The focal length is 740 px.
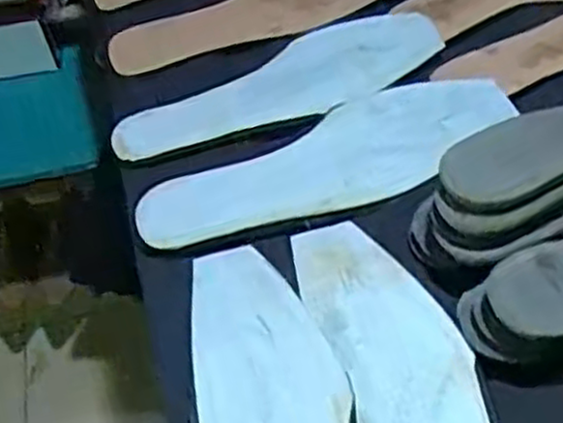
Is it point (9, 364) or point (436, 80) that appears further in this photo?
point (9, 364)

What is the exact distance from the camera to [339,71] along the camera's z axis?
58.4 cm

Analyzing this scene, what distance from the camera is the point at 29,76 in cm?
104.1

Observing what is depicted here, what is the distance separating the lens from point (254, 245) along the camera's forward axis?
0.494 metres

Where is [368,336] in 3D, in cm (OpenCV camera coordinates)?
(5.2, 7.4, 44.2)

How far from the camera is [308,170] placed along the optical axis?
0.518m

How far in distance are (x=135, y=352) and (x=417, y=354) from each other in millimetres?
1080

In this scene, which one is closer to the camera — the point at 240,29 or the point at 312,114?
the point at 312,114

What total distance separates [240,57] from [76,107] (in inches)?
19.98

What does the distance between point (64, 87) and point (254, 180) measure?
62.9 centimetres

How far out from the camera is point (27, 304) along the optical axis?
146.6cm

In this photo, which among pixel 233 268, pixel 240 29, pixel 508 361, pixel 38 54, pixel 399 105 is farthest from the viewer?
pixel 38 54

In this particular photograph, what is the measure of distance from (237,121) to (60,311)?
1017 mm

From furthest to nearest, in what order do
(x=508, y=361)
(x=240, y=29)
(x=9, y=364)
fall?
(x=9, y=364), (x=240, y=29), (x=508, y=361)

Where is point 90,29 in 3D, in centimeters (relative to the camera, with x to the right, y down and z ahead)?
(-28.9, -27.7, 111.6)

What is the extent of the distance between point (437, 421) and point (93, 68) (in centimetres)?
79.9

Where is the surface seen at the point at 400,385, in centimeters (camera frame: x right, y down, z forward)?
(6.7, 9.8, 42.0)

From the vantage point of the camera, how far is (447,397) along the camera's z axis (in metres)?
0.413

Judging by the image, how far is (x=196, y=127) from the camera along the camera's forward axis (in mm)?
559

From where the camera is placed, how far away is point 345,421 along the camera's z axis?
0.410 meters

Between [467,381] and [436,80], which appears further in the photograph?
[436,80]

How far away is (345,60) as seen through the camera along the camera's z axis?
1.933 ft

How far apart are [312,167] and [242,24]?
179 millimetres
